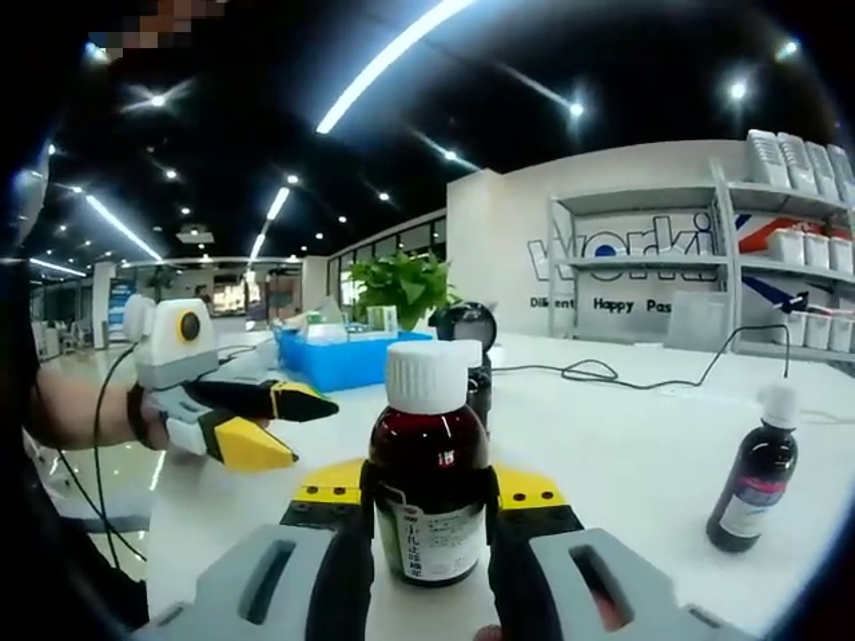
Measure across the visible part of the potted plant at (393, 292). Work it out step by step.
Real size ≈ 26.3 cm
Opposite edges: (359, 295), (449, 288)
Size in the image = √((449 - 359)² + (295 - 288)²) = 90 px
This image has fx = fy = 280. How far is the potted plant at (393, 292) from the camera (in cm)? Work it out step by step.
Distance from the camera = focal length × real size / size in the image = 280 × 26.3 / 90 = 81.8 cm
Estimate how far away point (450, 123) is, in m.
2.325
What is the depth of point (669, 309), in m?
1.819
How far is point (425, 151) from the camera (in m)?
2.869
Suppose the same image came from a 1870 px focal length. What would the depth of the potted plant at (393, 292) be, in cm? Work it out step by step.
Distance from the camera = focal length × real size / size in the image = 1870 × 26.3 / 90 = 546.5 cm
